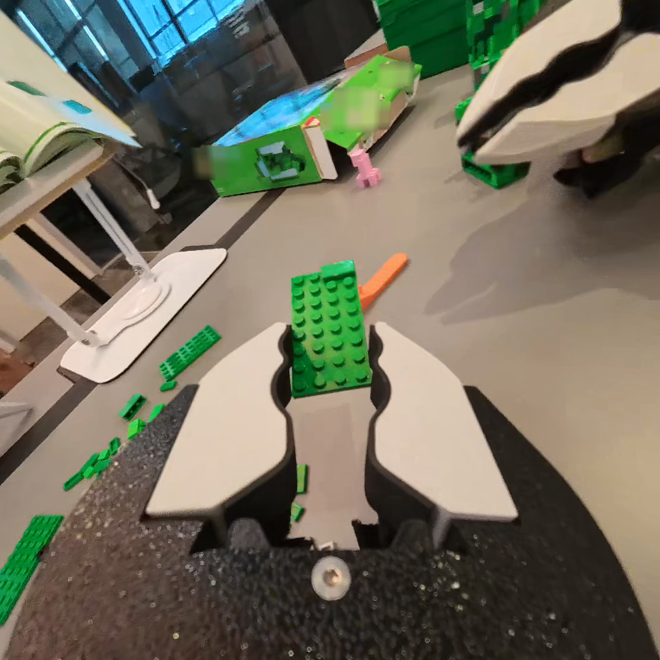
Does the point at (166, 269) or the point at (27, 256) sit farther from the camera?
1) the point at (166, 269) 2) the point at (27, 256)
2

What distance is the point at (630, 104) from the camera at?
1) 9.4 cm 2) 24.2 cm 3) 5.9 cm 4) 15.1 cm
4

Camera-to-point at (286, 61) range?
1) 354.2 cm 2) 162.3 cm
1

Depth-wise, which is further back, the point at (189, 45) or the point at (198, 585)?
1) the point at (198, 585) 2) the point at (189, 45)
2

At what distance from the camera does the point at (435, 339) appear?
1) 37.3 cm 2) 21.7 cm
2

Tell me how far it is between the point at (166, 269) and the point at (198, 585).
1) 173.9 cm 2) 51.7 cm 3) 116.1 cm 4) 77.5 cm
2

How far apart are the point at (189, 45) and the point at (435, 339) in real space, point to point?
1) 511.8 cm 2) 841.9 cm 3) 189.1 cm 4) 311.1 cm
1

